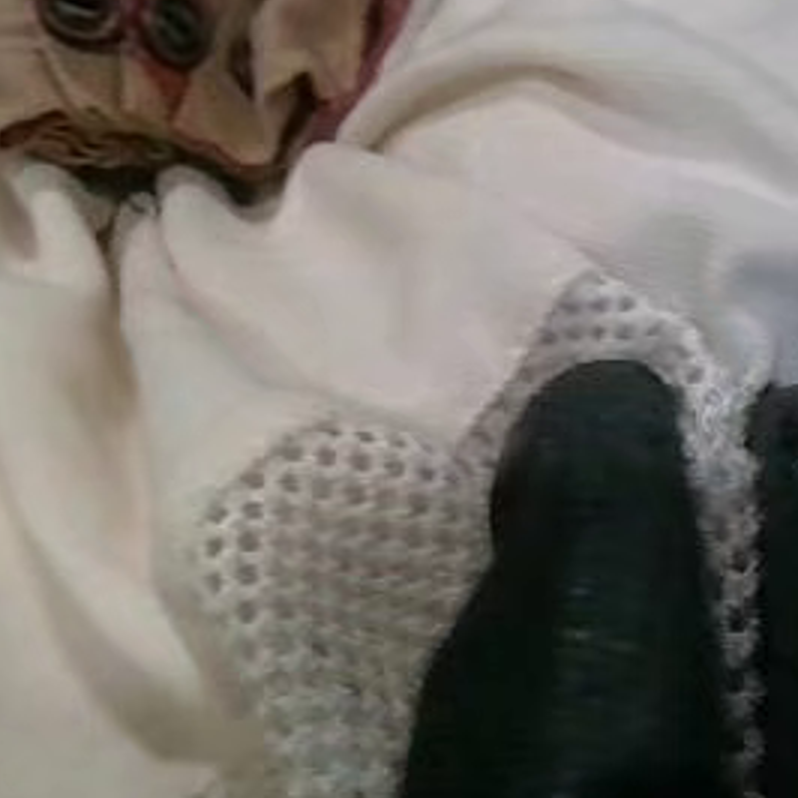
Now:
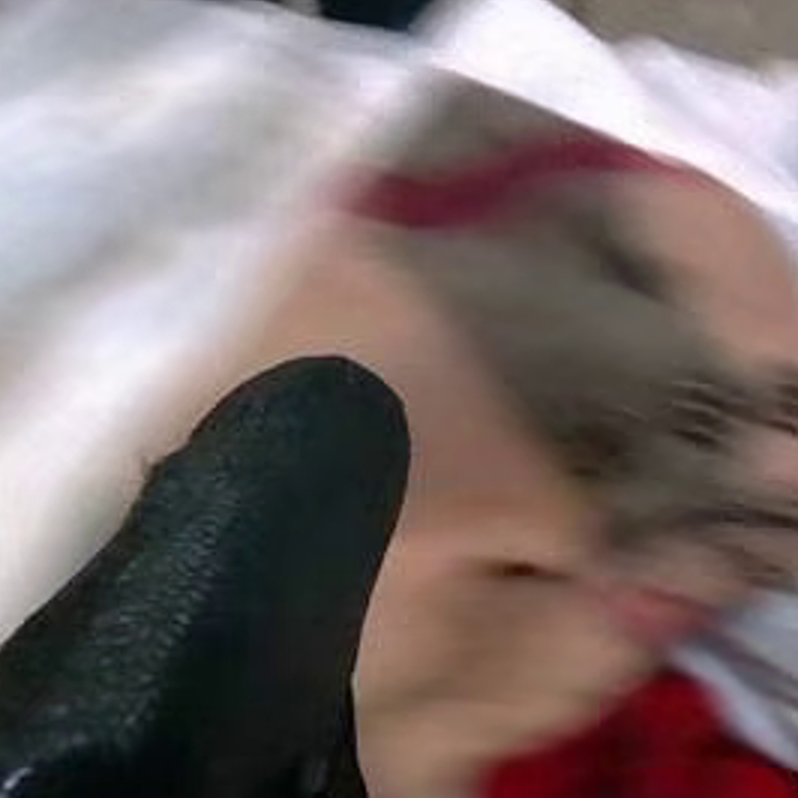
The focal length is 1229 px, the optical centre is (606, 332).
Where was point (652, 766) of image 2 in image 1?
out of view
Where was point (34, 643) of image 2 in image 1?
on the gripper
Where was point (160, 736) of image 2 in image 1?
on the gripper
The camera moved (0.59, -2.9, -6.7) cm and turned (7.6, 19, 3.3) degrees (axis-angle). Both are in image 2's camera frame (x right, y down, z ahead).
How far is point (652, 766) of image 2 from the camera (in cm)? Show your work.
In image 1: out of view, so can't triangulate
Estimated depth ≈ 20.8 cm
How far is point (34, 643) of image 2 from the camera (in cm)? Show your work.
In image 1: it moves with the camera, so can't triangulate
Estimated depth ≈ 6.4 cm
